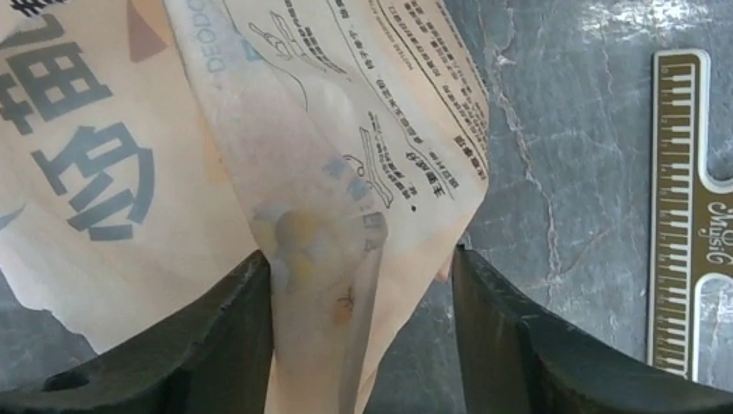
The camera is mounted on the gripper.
1. For my depth test, please say which of the crumpled paper bag near (49, 100) and the spot at (292, 30) is the farther object.
The spot at (292, 30).
2. Please tell me the depth of the spot at (361, 291) as seen from the camera. (Unit: centimeters)
About 13.5 centimeters.
3. What is the distance between the camera and the spot at (580, 312), in centimeters?
About 28.2 centimeters.
4. Could you check if the gold keyboard-shaped clip near (701, 228) is closer to the camera than 50 centimeters?
Yes.
